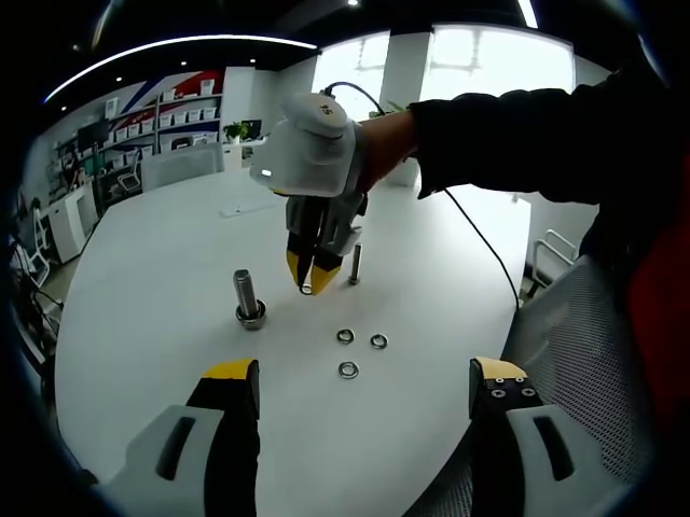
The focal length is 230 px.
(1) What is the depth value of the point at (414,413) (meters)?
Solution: 0.175 m.
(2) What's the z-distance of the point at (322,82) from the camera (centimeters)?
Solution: 332.2 cm.
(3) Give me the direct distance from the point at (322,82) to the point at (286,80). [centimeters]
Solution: 122.9 cm.
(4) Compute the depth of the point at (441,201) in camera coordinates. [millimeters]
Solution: 841 mm.
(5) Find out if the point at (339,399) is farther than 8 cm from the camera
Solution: Yes.
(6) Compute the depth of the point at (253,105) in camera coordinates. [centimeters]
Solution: 385.4 cm.
